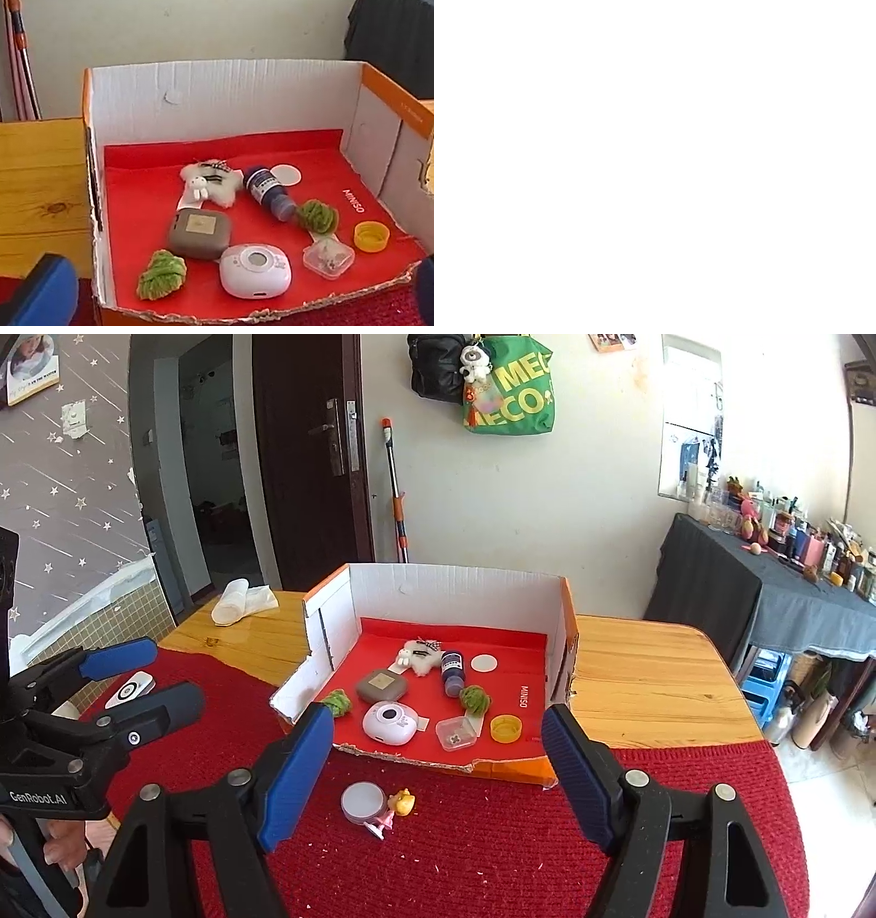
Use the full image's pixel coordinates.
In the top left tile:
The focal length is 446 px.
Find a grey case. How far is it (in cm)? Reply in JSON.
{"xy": [199, 234], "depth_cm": 34.2}
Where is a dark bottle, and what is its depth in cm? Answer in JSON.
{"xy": [270, 192], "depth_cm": 39.5}
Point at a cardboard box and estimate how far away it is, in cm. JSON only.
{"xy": [238, 85], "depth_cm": 43.5}
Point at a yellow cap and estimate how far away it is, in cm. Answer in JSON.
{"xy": [372, 236], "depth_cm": 36.8}
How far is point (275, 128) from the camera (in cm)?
46.6
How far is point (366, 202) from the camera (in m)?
0.422
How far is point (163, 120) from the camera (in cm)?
42.6
